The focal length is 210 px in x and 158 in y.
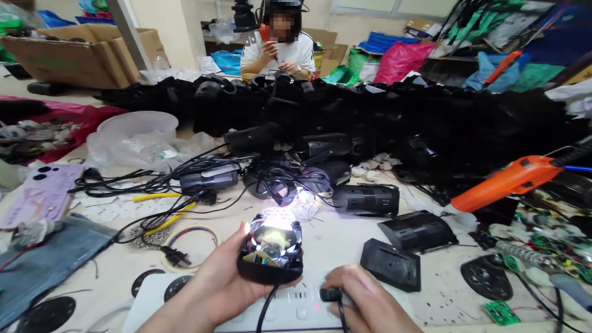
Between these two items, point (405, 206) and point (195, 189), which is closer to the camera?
point (195, 189)

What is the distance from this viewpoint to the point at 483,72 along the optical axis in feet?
7.15

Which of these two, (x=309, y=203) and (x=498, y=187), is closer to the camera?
(x=498, y=187)

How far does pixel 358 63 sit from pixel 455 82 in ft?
5.37

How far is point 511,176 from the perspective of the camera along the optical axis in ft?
1.03

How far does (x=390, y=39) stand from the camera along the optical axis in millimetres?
2198

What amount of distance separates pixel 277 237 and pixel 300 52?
50.30 inches

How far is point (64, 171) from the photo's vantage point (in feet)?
1.28

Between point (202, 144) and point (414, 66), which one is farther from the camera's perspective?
point (414, 66)

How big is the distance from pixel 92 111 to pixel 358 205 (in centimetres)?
76.6

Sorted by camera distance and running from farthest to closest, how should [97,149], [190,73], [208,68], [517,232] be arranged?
[208,68], [190,73], [517,232], [97,149]

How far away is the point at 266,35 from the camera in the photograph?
77.7cm

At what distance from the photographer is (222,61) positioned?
1.68 meters

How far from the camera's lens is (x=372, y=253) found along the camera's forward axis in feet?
1.26

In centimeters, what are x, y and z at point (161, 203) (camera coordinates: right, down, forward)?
(-27.3, 9.8, 40.9)

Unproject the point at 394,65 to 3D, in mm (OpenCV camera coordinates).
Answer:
(1011, -1388, 2090)

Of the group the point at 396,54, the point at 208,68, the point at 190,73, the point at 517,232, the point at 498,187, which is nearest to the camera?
the point at 498,187

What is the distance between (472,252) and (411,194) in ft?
0.54

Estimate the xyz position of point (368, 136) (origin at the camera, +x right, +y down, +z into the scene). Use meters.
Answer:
(0.201, -0.114, 0.594)

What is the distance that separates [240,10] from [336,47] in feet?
9.82

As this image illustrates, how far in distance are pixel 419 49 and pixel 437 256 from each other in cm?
250.8

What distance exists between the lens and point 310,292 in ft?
1.05

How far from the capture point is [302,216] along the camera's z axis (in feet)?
1.42
